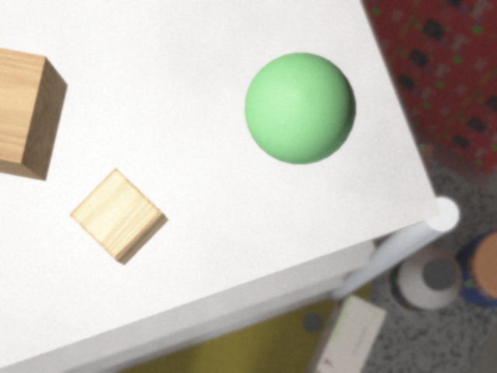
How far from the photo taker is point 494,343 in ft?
6.396

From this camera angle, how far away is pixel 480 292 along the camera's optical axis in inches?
36.95

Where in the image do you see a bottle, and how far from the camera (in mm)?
(425, 280), 878 mm

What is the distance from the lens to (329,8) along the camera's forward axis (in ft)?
1.306

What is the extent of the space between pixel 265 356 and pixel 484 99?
79.2 centimetres

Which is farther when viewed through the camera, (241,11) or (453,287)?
(453,287)

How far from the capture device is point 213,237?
15.12 inches

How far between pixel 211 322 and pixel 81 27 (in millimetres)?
451

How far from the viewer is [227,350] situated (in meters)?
1.029

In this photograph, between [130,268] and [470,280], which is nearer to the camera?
[130,268]

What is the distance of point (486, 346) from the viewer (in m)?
1.948

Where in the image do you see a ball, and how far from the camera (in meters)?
[300,108], 0.348 meters

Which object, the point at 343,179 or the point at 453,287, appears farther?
the point at 453,287

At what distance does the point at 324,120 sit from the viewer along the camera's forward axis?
0.350m

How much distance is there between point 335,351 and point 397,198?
49.4 centimetres

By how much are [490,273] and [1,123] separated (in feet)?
2.175

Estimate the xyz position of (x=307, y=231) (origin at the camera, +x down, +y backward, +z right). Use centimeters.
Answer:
(1.8, -38.4, 2.3)

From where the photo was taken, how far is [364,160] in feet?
1.272

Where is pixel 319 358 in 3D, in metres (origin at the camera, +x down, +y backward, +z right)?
(0.156, -0.878, 0.065)
